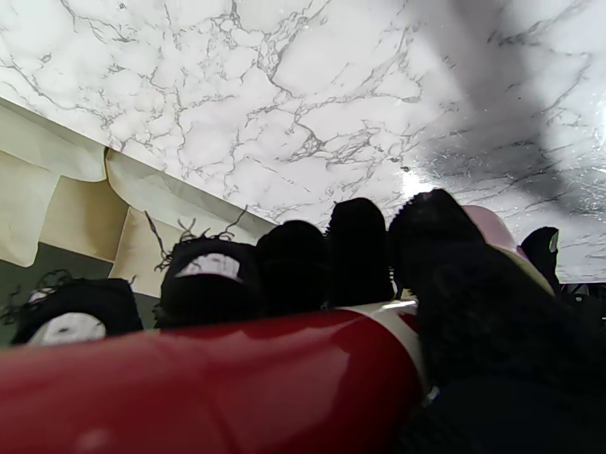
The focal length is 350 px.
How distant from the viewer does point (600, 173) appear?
40.8 centimetres

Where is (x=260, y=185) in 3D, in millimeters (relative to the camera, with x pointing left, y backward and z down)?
(64, -507, -61)

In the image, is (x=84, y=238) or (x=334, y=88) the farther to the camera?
(x=84, y=238)

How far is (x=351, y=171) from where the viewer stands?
17.69 inches

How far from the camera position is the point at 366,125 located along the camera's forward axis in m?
0.357

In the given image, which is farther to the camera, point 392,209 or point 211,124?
point 392,209

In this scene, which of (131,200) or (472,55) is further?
(131,200)

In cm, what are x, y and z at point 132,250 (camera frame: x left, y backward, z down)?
(30.8, -58.9, 4.2)

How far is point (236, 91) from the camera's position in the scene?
12.63 inches

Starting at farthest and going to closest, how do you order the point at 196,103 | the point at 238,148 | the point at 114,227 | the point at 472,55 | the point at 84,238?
the point at 114,227 → the point at 84,238 → the point at 238,148 → the point at 196,103 → the point at 472,55

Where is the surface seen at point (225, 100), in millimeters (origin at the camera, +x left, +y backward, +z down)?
(77, -333, -124)

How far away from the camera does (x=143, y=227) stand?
61.2 centimetres

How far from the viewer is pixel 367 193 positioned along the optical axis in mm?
504

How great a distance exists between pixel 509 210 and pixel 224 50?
437mm

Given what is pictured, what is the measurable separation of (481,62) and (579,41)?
5.7 cm

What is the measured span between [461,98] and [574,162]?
172mm

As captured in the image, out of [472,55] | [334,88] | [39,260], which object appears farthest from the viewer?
[39,260]

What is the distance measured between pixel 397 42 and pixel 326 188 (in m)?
0.251

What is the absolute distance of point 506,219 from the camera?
21.34 inches

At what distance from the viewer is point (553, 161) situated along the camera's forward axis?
0.394 metres

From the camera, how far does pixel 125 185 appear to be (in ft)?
1.896

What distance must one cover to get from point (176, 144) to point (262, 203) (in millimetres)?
193

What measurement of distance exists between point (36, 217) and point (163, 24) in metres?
0.380
